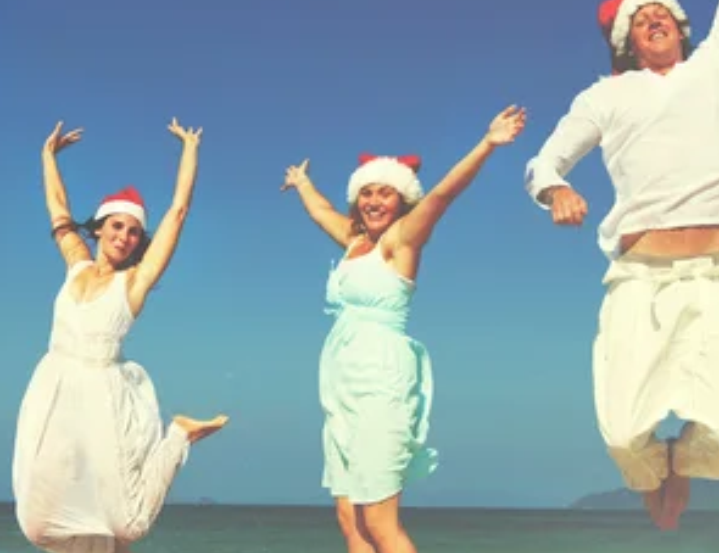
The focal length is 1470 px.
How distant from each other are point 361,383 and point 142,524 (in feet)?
4.41

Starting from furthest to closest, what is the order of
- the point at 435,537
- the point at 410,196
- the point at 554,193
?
1. the point at 435,537
2. the point at 410,196
3. the point at 554,193

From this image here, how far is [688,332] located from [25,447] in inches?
131

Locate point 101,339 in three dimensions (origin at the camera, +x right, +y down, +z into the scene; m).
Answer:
(-1.33, 0.32, 7.45)

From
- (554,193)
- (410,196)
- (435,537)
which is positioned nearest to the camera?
(554,193)

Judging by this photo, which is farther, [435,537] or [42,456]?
[435,537]

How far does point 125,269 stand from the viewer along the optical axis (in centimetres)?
763

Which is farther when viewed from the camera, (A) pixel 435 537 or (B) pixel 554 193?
(A) pixel 435 537

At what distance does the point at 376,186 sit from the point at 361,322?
0.75 meters

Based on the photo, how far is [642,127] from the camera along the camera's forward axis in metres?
6.92

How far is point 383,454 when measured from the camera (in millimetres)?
7521

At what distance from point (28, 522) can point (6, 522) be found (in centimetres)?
4550

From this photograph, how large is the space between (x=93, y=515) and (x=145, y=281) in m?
1.22

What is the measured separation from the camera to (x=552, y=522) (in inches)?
2860

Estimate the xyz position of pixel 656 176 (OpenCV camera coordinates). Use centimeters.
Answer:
(136, -46, 689)

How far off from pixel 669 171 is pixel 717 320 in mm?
715

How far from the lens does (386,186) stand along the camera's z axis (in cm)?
786

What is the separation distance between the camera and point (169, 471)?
7509 millimetres

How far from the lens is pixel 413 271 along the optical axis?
7792 millimetres

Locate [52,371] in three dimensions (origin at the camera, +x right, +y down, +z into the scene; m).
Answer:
(-1.58, 0.49, 7.46)

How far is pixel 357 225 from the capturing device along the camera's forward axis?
8.12 m

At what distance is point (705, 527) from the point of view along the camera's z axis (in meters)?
61.2

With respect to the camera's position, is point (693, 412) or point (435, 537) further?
point (435, 537)
